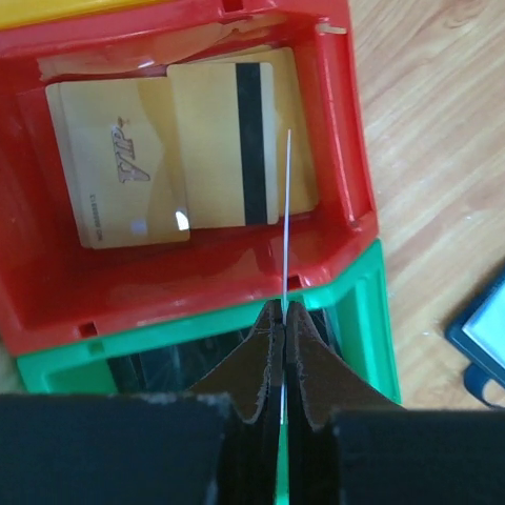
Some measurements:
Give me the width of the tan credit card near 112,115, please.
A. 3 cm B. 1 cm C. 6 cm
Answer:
C
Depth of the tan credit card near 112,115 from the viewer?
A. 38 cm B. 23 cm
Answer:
B
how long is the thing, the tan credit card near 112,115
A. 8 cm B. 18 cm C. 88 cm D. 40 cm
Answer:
A
